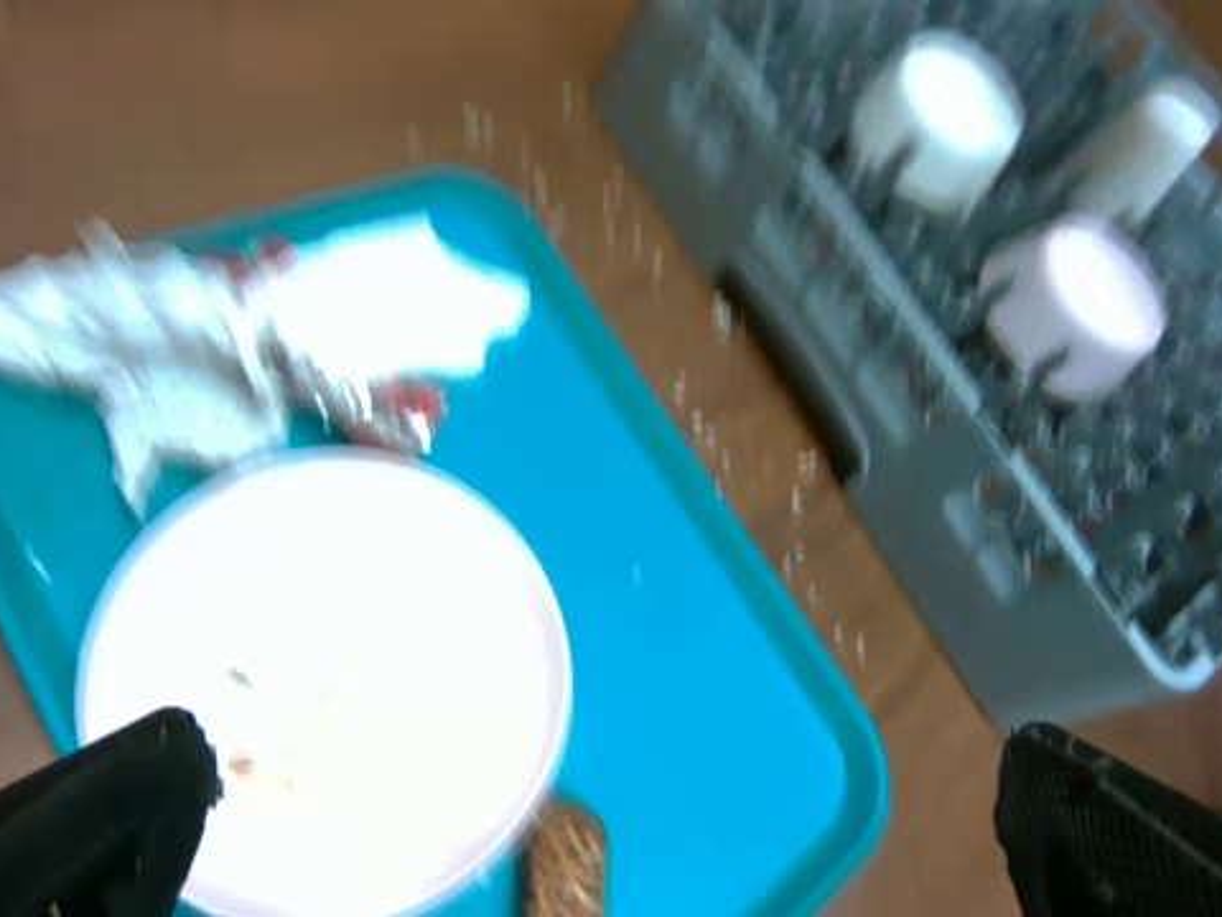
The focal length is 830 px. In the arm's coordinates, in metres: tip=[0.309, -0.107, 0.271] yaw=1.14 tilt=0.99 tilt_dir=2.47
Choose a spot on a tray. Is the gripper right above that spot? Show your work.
Tray: at (724, 762)
Going straight down, the gripper lands at: (360, 857)
Error right in the image ~ 0.163 m
Error up in the image ~ 0.045 m
Image right, in the arm's axes = (cos(yaw), sin(yaw)) = (cos(1.14), sin(1.14)) = (0.418, 0.909)
Image up, in the arm's axes = (-sin(yaw), cos(yaw)) = (-0.909, 0.418)
Move = error right * image right + error up * image up = 0.163 * (0.418, 0.909) + 0.045 * (-0.909, 0.418) = (0.027, 0.167) m
Goal = tip + move = (0.309, -0.107) + (0.027, 0.167) = (0.336, 0.060) m
Length of the move = sqrt(0.027**2 + 0.167**2) = 0.169 m
Lined up (within 0.02 m)? 0.169 >= 0.02, so no
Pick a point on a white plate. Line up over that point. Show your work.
White plate: at (329, 610)
Going straight down, the gripper lands at: (360, 857)
Error right in the image ~ -0.026 m
Error up in the image ~ 0.093 m
Image right, in the arm's axes = (cos(yaw), sin(yaw)) = (cos(1.14), sin(1.14)) = (0.418, 0.909)
Image up, in the arm's axes = (-sin(yaw), cos(yaw)) = (-0.909, 0.418)
Move = error right * image right + error up * image up = -0.026 * (0.418, 0.909) + 0.093 * (-0.909, 0.418) = (-0.095, 0.015) m
Goal = tip + move = (0.309, -0.107) + (-0.095, 0.015) = (0.214, -0.092) m
Length of the move = sqrt((-0.095)**2 + 0.015**2) = 0.096 m
Lined up already (within 0.02 m)? 0.096 >= 0.02, so no
